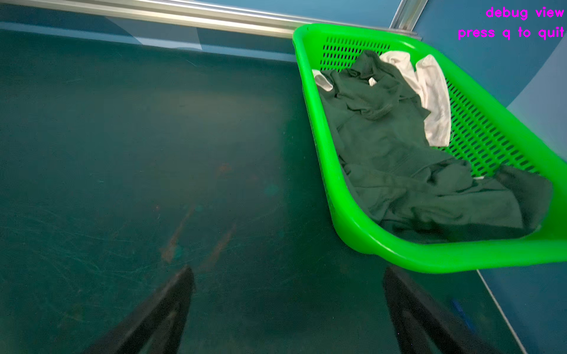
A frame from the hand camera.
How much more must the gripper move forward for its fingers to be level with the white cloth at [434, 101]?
The axial distance from the jaws to the white cloth at [434, 101] is 0.271 m.
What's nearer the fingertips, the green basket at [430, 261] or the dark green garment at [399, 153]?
Between the green basket at [430, 261] and the dark green garment at [399, 153], the closer to the fingers is the green basket.
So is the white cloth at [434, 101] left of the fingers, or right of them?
To reach the white cloth at [434, 101], the hand has to go right.
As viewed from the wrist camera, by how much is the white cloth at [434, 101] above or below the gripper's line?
The gripper-frame vertical offset from the gripper line to the white cloth at [434, 101] comes out to 0.029 m up.
